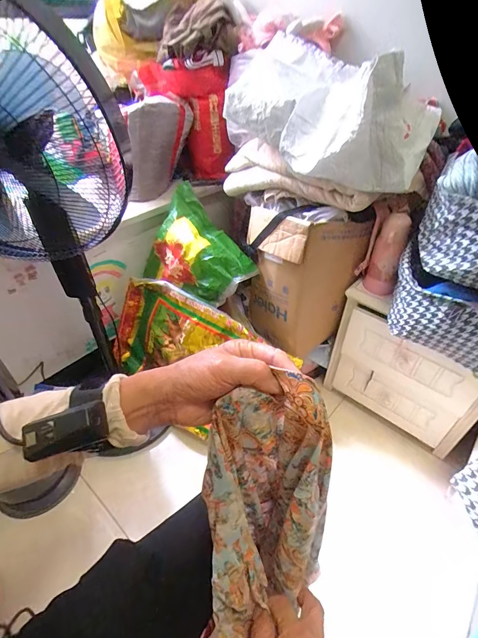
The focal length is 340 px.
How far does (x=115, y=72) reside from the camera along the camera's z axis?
137.6 centimetres

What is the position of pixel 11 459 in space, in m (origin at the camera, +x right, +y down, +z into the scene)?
(-0.208, 0.128, 0.310)

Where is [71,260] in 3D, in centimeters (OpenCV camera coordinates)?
(-35.8, -12.4, 72.6)

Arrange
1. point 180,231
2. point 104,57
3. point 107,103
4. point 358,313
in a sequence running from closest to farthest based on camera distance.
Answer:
point 107,103
point 358,313
point 180,231
point 104,57

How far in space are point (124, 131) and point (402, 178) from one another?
0.574m

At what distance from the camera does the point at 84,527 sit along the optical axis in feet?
3.322

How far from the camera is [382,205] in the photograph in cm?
85.6

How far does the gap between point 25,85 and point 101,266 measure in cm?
81.4

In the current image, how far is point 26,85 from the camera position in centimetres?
39.1

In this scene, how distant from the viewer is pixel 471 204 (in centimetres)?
59.1

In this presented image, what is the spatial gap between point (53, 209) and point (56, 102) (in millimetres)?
283

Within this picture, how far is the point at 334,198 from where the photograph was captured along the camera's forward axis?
0.881m

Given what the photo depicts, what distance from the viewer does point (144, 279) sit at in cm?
119.2

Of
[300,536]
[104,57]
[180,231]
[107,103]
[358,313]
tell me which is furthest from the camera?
[104,57]

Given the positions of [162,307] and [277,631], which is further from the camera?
[162,307]

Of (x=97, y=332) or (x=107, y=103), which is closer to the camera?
(x=107, y=103)

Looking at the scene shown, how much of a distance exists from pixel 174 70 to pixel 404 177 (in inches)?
35.38

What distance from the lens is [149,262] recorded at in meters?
1.221

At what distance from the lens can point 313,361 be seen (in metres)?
1.222

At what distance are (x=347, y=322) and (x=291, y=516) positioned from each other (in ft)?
2.675

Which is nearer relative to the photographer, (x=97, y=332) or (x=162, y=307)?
(x=97, y=332)

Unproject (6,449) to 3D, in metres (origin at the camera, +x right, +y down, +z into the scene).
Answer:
(-0.209, 0.118, 0.305)

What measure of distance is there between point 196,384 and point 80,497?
3.234ft
